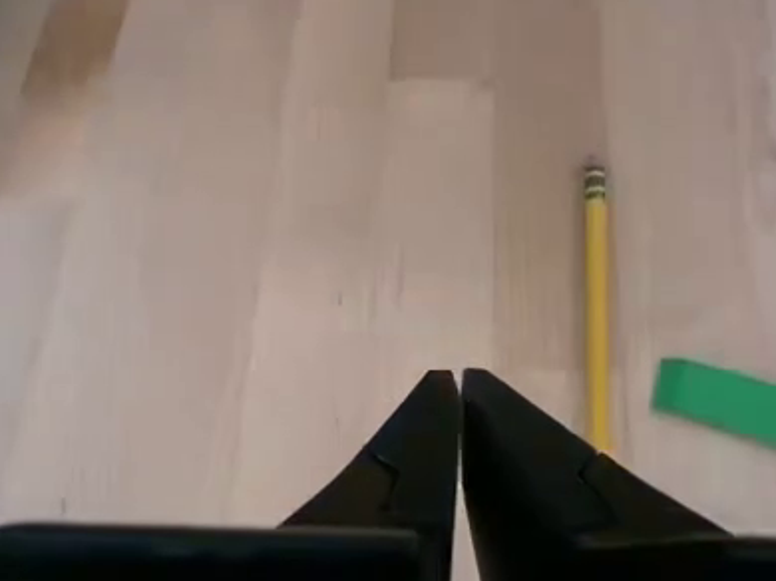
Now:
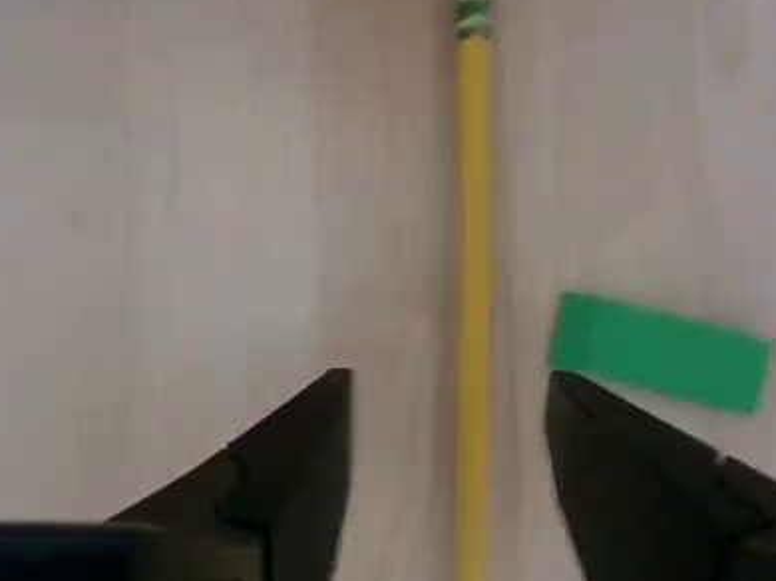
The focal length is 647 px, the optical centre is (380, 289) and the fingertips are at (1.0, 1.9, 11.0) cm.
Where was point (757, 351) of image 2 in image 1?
out of view
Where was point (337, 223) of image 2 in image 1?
[505, 308]
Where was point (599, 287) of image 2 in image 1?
[686, 355]
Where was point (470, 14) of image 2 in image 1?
[593, 185]
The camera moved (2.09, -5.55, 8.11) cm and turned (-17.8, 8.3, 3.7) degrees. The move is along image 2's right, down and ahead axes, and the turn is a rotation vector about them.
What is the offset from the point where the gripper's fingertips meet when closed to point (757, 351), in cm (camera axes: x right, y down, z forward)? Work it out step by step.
In image 1: out of view, so can't triangulate
Estimated depth ≈ 15.3 cm
Right of the camera = (x − centre x) × depth / focal length = (757 − 380) × 15.3 / 647 = 8.9 cm
Down from the camera = (y − centre y) × depth / focal length = (351 − 289) × 15.3 / 647 = 1.5 cm
Offset = (right, down, depth) − fingertips = (8.9, 1.5, 15.3) − (1.0, 1.9, 11.0) = (7.9, -0.4, 4.3) cm
If I closed now, would that point be between the fingertips? no
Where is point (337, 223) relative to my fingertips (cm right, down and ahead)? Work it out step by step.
In image 1: (505, 308)
Lens distortion: small
Corrected for the turn = (505, 308) rotated by (17.8, -8.3, -3.7) degrees = (407, 98)
Shift in y = 98 − 223 = -125 px
Pixels from centre = 98 − 289 = -191 px
Depth = (focal length × move down − pixels from centre × move ahead) / shift = (647 × (-5.55) − (-191) × 8.11) / (-125) = (-3590.85 − (-1549.01)) / (-125) = -2041.84 / (-125) = 16.3 cm
Right of the camera = (x − centre x) × depth / focal length = (337 − 380) × 16.3 / 647 = -1.1 cm
Down from the camera = (y − centre y) × depth / focal length = (223 − 289) × 16.3 / 647 = -1.7 cm
Offset = (right, down, depth) − fingertips = (-1.1, -1.7, 16.3) − (1.0, 1.9, 11.0) = (-2.1, -3.6, 5.3) cm
If I closed now, would that point be between the fingertips? no
